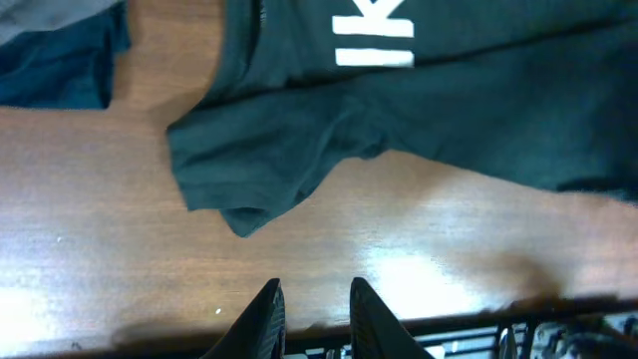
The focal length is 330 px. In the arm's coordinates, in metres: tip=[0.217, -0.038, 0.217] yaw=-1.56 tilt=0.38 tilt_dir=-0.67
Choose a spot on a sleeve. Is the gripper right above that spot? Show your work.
Sleeve: at (260, 171)
Going straight down, the gripper lands at: (264, 183)
Gap right in the image ≈ -0.003 m
Gap up in the image ≈ 0.011 m
Image right, in the arm's axes = (cos(yaw), sin(yaw)) = (cos(-1.56), sin(-1.56)) = (0.011, -1.000)
Image up, in the arm's axes = (-sin(yaw), cos(yaw)) = (1.000, 0.011)
Move = gap right × image right + gap up × image up = -0.003 × (0.011, -1.000) + 0.011 × (1.000, 0.011) = (0.011, 0.003) m
Target = tip + move = (0.217, -0.038) + (0.011, 0.003) = (0.228, -0.035) m
Length of the move = √(0.011² + 0.003²) = 0.011 m
Lined up (within 0.02 m)? 0.011 < 0.02, so yes
